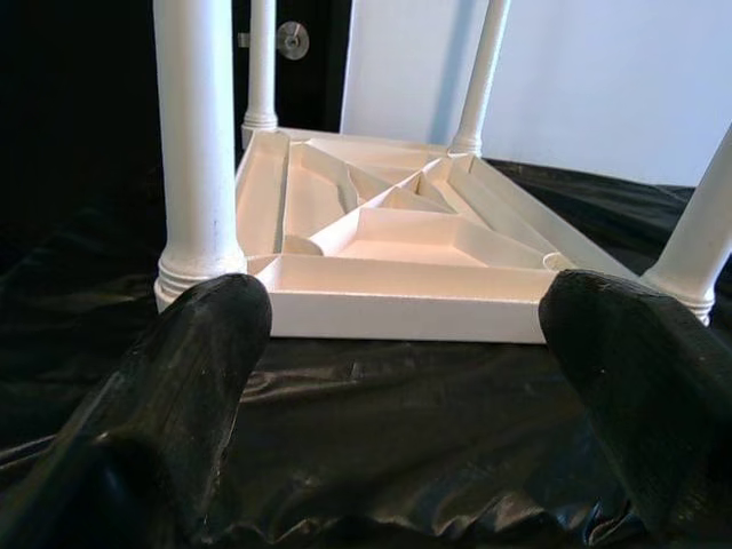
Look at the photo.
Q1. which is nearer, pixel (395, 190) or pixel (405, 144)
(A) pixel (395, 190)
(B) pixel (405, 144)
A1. A

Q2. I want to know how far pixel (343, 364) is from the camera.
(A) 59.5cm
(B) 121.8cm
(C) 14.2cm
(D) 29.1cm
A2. D

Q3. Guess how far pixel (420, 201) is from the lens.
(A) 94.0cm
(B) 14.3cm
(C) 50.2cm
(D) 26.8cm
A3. C

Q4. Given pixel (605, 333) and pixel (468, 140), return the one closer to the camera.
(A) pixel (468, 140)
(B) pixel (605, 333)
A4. B

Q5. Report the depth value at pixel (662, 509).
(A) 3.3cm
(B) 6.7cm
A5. B

